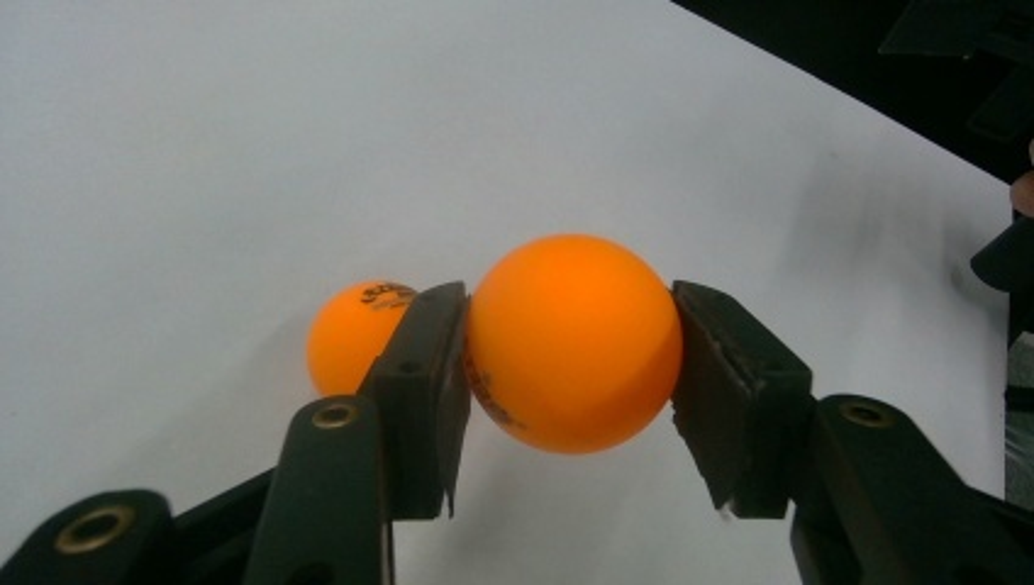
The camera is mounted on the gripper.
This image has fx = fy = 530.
Q1. Please work out how wide the ball located at (x=574, y=342) is. Report lengths in cm.
A1. about 3.2 centimeters

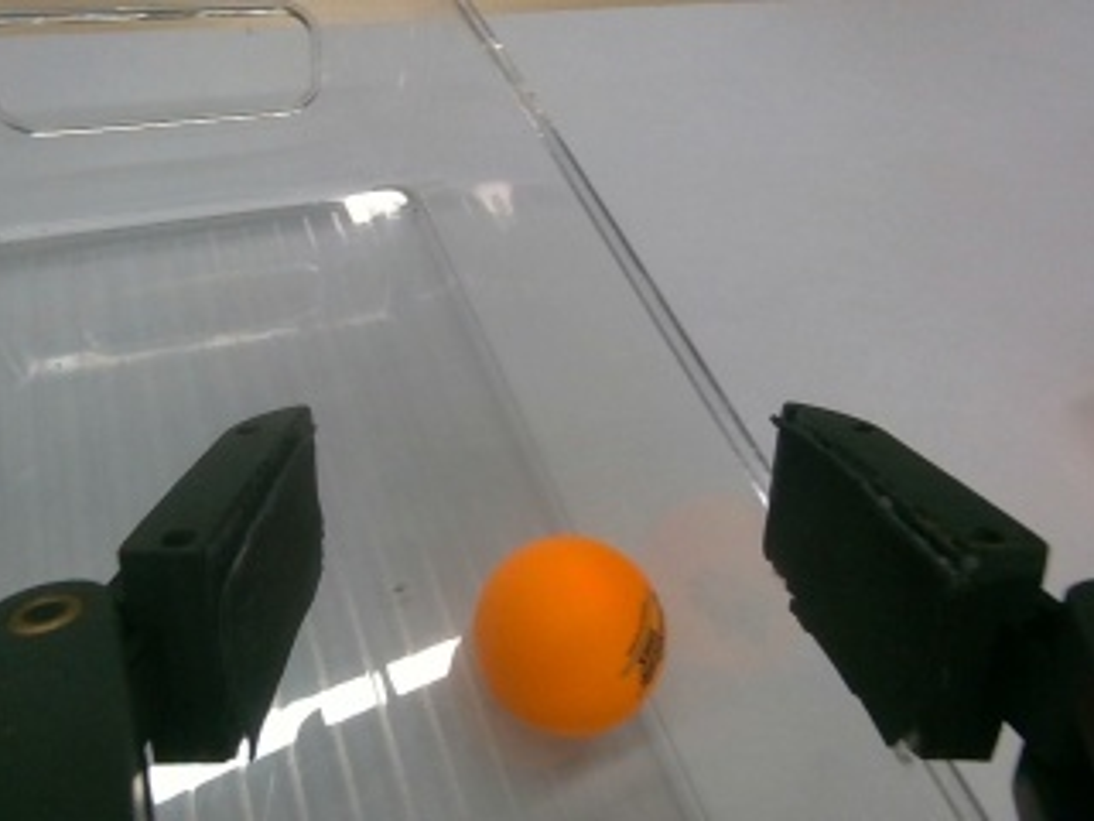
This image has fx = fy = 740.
Q2. Please work out how wide the orange ball located at (x=569, y=631) is. Report lengths in cm.
A2. about 3.8 centimeters

